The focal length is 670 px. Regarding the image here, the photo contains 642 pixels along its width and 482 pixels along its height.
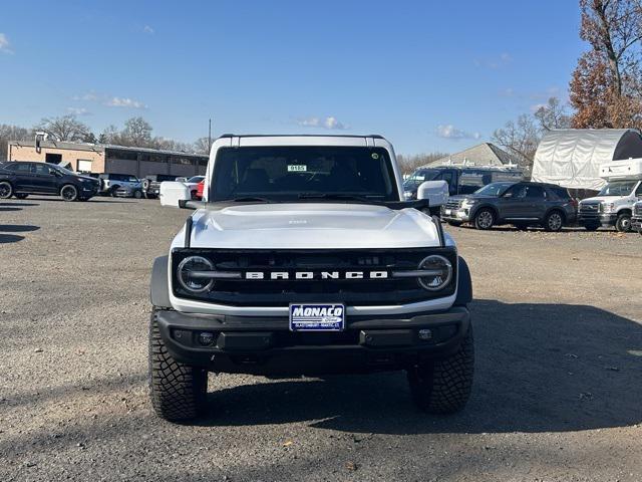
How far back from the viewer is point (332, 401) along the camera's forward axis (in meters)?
4.94

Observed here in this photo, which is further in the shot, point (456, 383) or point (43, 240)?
point (43, 240)

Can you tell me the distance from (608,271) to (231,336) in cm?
1068

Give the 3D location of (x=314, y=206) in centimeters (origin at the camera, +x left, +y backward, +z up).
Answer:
(5, -505, 26)

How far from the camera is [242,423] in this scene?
4.43m

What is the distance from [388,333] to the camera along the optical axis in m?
3.88

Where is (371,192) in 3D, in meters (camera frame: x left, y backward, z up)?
(-0.42, -5.59, 0.40)

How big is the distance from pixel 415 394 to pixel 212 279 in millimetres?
1757

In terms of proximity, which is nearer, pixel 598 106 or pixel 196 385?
pixel 196 385

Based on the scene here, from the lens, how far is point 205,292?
3.95 m

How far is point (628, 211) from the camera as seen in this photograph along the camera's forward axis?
22.6m

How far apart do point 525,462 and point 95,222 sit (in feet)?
59.2

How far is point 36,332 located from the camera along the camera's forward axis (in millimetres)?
6648

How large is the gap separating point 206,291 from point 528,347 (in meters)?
3.86

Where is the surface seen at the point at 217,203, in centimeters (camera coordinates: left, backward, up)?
(80, -515, 29)

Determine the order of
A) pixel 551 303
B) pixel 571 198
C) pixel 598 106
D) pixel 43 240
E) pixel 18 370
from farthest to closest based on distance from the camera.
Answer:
pixel 598 106
pixel 571 198
pixel 43 240
pixel 551 303
pixel 18 370

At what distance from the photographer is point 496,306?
8.57m

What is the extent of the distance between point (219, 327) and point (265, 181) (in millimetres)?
2004

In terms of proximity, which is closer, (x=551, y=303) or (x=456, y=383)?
(x=456, y=383)

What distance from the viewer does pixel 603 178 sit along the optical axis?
25578 mm

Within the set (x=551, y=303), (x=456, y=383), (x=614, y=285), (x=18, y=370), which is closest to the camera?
(x=456, y=383)

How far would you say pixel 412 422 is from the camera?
4508 mm

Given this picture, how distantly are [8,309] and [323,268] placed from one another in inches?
202
